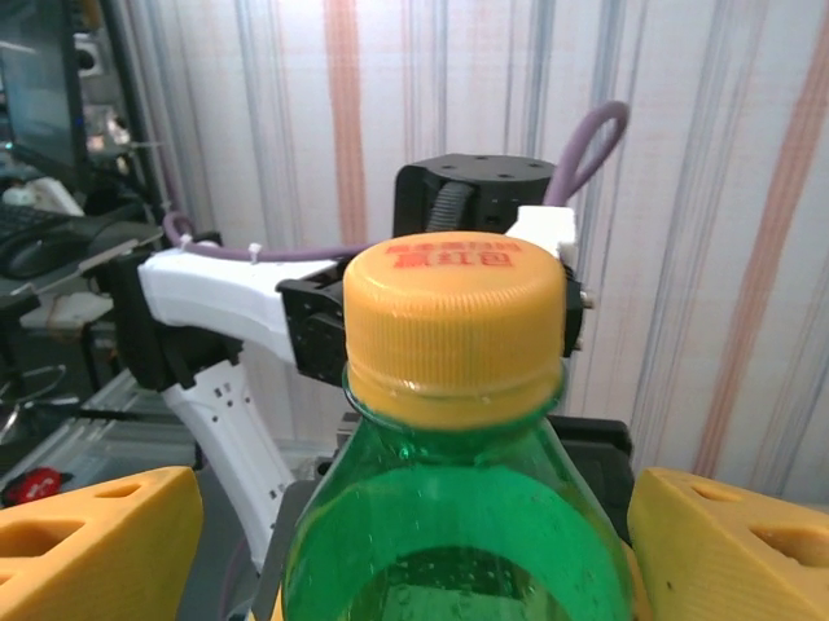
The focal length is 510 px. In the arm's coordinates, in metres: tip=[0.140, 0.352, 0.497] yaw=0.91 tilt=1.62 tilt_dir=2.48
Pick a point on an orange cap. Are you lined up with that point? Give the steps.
Orange cap: pixel (454, 317)
Where the gripper would land if lowered straight down: (415, 491)
Gap right in the image ~ 0.003 m
Gap up in the image ~ -0.019 m (measured in the arm's xy plane; from this camera angle, the point appears above the landing spot)
Image right, in the arm's axes = (cos(yaw), sin(yaw)) = (cos(0.91), sin(0.91)) = (0.614, 0.790)
Image up, in the arm's axes = (-sin(yaw), cos(yaw)) = (-0.790, 0.614)
Move = gap right * image right + gap up * image up = 0.003 * (0.614, 0.790) + (-0.019) * (-0.790, 0.614) = (0.017, -0.009) m
New position = tip + move = (0.140, 0.352) + (0.017, -0.009) = (0.157, 0.343) m
Length of the move = sqrt(0.017**2 + (-0.009)**2) = 0.019 m
Lined up (within 0.02 m)? 0.019 < 0.02, so yes
